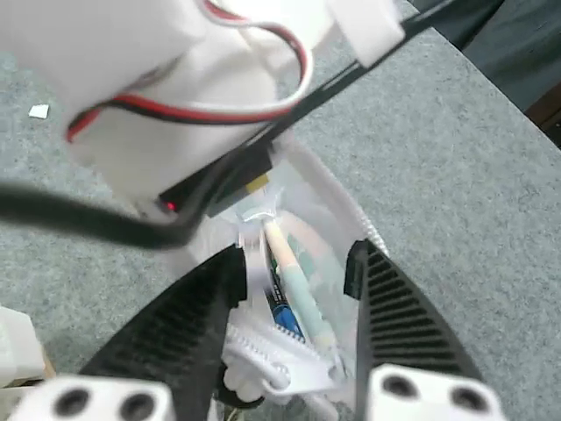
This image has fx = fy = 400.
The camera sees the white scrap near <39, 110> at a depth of 34 cm.
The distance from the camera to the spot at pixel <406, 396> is 8 cm.
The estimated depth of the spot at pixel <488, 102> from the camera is 42 cm.
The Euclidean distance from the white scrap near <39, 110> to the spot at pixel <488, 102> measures 43 cm.
